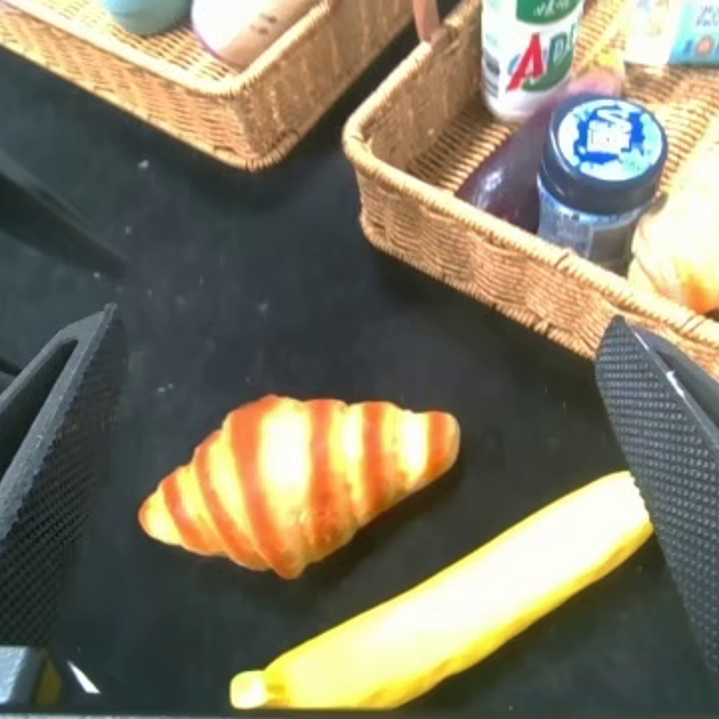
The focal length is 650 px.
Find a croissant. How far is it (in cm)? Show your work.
Pixel: (306, 466)
Edge pixels: (249, 404), (347, 540)
Size in pixels = √((347 − 249)² + (540 − 404)²) = 168 px
Real size ≈ 7.6 cm
Depth = focal length × real size / size in pixels = 650 × 7.6 / 168 = 29.4 cm
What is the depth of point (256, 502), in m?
0.280
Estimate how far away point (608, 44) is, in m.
0.401
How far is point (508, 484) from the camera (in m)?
0.305
